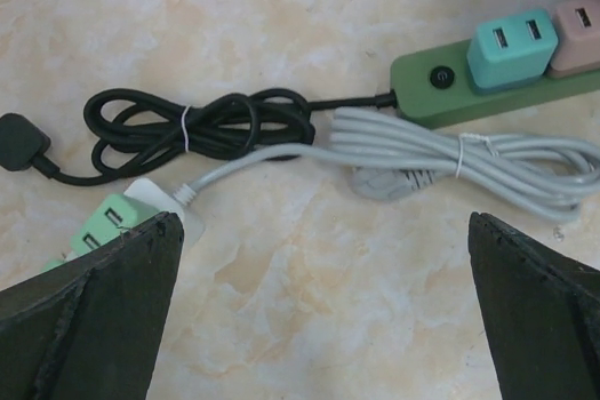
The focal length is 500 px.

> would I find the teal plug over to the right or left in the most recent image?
right
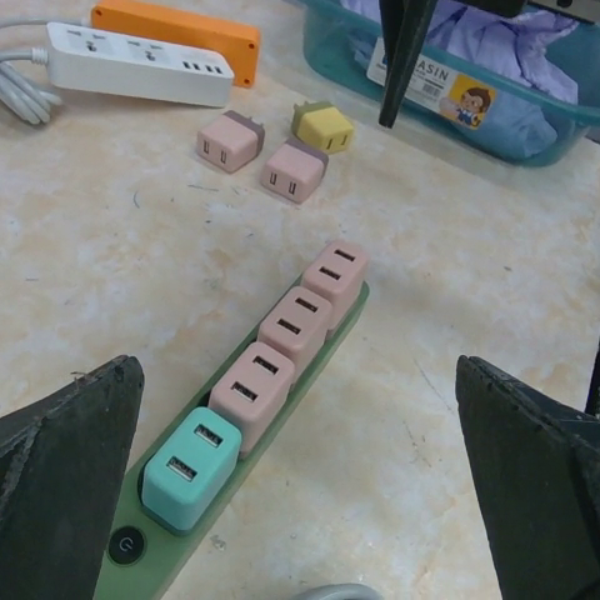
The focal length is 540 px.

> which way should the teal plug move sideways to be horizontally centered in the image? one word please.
right
